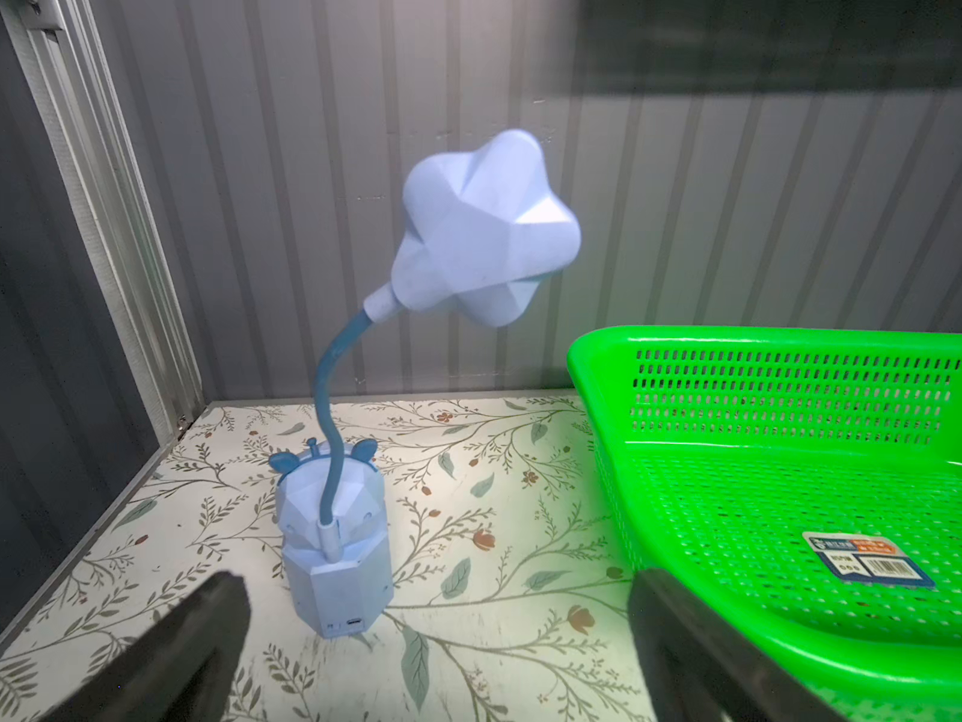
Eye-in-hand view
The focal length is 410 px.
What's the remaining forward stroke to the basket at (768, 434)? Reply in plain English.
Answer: In the gripper's forward direction, the gap from the tips to the basket at (768, 434) measures 218 millimeters.
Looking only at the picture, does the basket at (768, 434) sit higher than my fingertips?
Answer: Yes.
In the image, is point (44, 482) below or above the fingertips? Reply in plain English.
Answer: Point (44, 482) appears above the fingertips in the image.
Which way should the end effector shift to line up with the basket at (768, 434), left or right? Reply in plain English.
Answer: Measured against the claw, the basket at (768, 434) lies right.
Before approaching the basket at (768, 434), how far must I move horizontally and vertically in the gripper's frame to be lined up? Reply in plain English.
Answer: To center the basket at (768, 434) on the tool axis, the gripper moves 286 millimeters to the right and 121 millimeters down.
